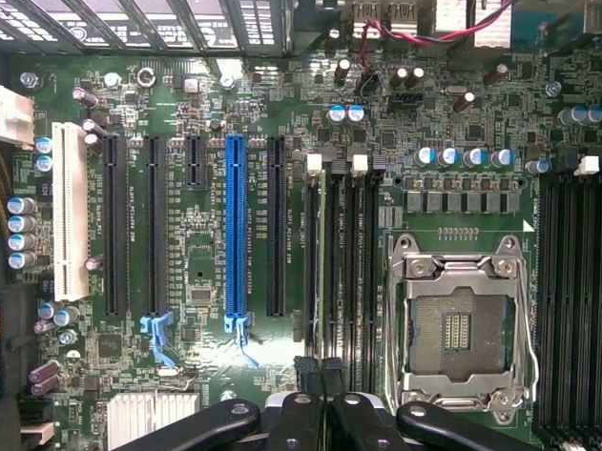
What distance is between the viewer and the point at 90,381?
0.20m

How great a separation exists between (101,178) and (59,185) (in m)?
0.02

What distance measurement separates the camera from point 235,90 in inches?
7.64

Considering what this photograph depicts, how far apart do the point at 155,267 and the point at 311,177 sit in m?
0.09

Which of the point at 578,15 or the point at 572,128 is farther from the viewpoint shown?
the point at 572,128

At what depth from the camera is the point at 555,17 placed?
0.19m

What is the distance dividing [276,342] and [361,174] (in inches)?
3.83

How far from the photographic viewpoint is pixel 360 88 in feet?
0.62

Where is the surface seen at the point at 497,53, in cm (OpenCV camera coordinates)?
(9.2, -8.1, 17.5)

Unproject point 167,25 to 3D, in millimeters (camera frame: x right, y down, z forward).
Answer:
(-59, -88, 164)

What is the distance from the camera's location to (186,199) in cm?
19.5

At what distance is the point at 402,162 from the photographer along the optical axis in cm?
19.7

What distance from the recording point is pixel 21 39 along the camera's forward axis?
0.18 metres

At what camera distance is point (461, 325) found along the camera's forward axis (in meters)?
0.20

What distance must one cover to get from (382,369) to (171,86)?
0.607 feet

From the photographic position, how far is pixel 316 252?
0.20 meters

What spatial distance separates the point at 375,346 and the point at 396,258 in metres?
0.05

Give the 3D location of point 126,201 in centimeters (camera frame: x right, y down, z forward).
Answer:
(-9.0, -1.2, 19.2)

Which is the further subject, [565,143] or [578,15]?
[565,143]

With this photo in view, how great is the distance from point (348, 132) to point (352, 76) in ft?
0.10
